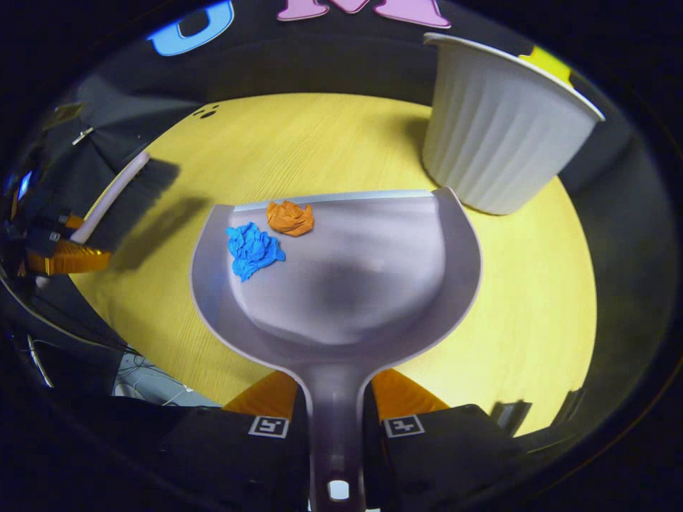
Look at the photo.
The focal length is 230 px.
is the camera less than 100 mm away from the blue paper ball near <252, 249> No
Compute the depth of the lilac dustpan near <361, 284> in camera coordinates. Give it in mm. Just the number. 164
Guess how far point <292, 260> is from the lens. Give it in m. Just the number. 0.175
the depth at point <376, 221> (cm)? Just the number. 18.0
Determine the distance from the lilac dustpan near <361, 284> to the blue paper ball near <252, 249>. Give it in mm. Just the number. 92
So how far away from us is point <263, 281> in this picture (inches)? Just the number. 6.7
